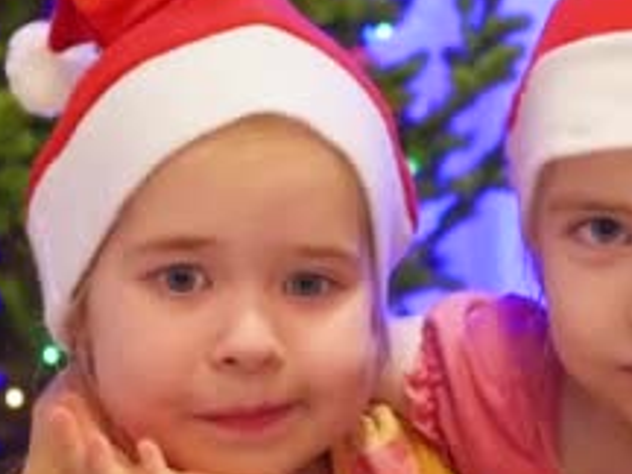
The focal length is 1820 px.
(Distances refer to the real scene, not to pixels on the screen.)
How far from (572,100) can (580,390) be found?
0.92 feet

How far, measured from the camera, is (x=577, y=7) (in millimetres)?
1417

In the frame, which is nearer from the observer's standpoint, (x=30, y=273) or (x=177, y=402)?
(x=177, y=402)

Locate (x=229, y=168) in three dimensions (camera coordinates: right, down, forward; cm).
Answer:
(-6, -5, 132)

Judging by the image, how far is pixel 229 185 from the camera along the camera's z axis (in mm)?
1310

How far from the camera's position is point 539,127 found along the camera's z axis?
1386 mm

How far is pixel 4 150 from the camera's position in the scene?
81.1 inches

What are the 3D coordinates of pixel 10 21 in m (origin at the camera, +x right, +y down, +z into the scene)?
(-0.38, -0.27, 2.30)

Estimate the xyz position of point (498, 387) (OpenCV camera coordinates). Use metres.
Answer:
(0.15, 0.13, 1.51)

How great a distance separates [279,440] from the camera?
1341 millimetres

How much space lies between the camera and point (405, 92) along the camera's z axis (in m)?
2.39

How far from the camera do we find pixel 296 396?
1.33 metres

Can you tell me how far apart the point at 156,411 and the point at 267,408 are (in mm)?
80

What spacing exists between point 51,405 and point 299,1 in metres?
0.91

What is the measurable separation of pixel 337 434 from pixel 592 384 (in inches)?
7.7

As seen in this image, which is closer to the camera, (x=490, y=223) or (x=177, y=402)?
(x=177, y=402)

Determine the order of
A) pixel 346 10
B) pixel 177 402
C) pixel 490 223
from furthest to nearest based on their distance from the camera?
1. pixel 490 223
2. pixel 346 10
3. pixel 177 402

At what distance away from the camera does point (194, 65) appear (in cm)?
135

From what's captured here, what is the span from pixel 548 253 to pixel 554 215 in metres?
0.03

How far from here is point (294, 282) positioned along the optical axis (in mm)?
1334

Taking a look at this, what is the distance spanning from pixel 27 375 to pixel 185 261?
1.01 metres

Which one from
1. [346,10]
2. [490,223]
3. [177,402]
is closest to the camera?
[177,402]

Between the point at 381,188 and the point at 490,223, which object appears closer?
the point at 381,188
